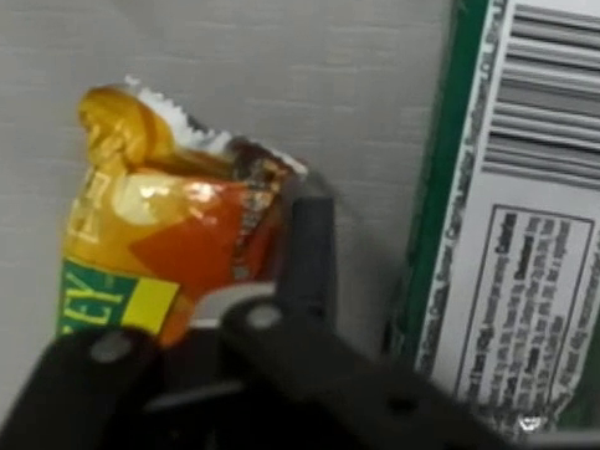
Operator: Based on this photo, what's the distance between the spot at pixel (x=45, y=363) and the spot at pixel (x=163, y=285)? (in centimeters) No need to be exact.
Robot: 7
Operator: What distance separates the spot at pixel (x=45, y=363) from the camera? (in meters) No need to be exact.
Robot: 0.11
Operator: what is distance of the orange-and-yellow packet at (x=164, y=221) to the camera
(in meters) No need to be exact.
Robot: 0.17
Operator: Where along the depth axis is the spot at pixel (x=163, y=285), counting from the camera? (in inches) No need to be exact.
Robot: 7
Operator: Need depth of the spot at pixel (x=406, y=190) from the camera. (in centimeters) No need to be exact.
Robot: 19
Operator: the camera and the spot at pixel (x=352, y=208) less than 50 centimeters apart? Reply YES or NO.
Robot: YES
